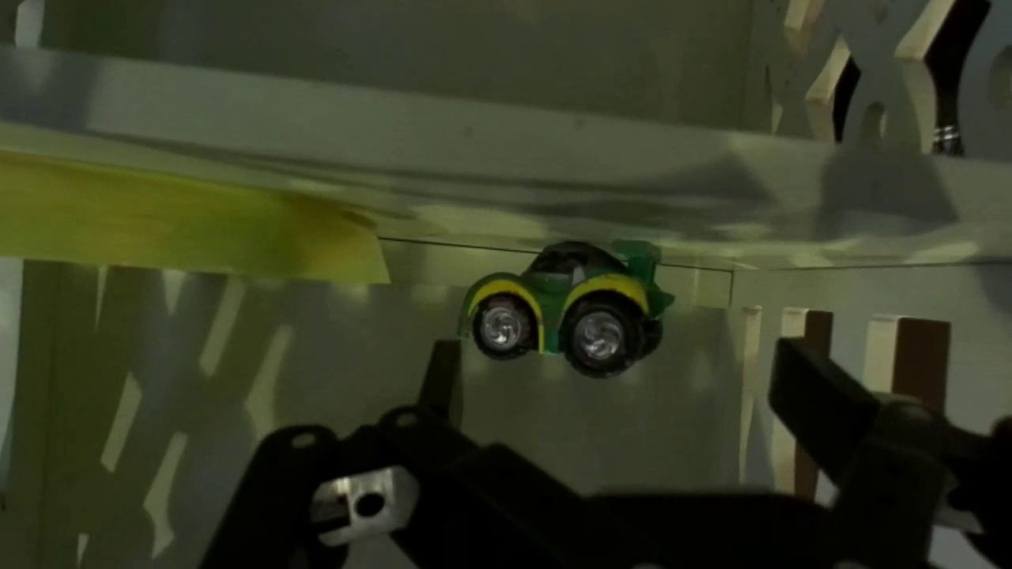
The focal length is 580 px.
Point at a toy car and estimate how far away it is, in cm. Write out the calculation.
Location: (557, 295)
Edges: (461, 309), (665, 309)
Apparent size = 665 − 461 = 204 px
Physical size ≈ 7.7 cm
Depth = focal length × physical size ÷ apparent size = 580 × 7.7 ÷ 204 = 21.9 cm
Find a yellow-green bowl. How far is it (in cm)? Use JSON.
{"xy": [183, 221], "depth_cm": 14.4}
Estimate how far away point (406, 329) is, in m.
0.325
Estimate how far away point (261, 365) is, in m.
0.318
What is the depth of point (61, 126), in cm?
9.6
